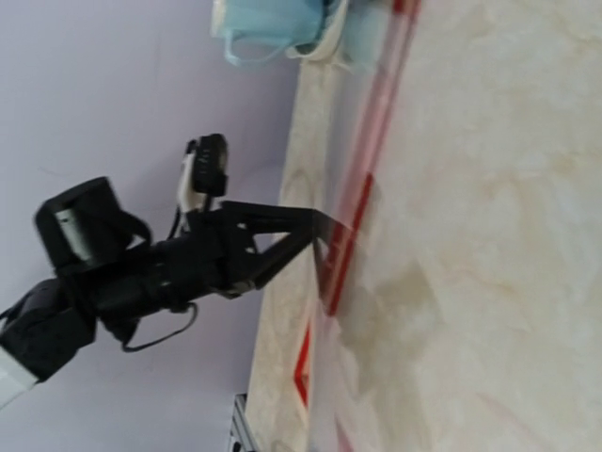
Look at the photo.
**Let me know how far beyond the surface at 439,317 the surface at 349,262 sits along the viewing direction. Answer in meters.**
0.126

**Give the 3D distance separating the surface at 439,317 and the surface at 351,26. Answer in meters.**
0.291

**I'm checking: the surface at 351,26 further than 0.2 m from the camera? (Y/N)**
Y

